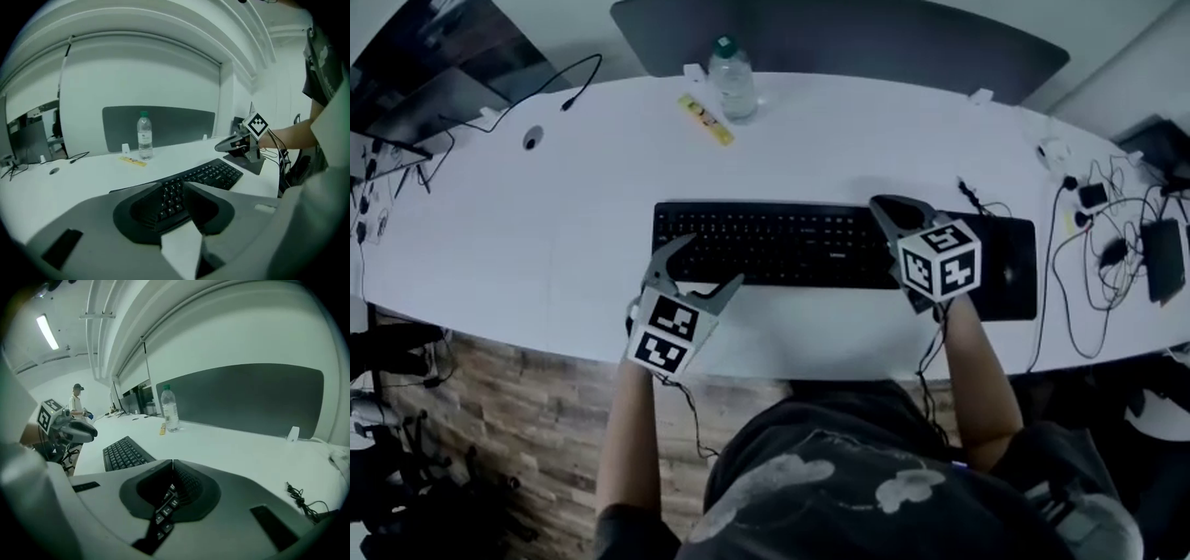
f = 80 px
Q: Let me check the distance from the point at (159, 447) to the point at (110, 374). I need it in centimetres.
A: 305.4
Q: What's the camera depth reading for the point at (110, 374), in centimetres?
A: 206.3
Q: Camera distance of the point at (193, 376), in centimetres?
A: 32.9
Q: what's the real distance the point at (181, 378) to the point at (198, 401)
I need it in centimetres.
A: 13.6
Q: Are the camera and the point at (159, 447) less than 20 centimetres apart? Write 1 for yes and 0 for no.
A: 0
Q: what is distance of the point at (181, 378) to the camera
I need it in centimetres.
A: 37.4
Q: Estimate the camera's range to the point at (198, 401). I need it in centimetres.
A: 35.8
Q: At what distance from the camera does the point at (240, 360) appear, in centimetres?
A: 35.0
